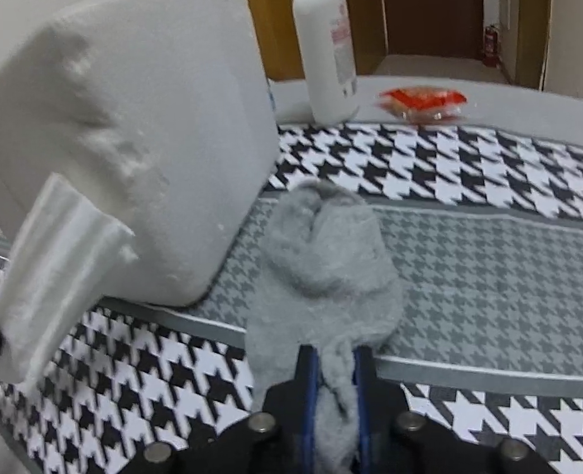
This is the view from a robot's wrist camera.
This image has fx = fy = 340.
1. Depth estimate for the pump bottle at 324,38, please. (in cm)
25.6
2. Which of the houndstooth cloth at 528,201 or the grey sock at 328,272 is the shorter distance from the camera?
grey sock
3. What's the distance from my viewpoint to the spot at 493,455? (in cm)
5.8
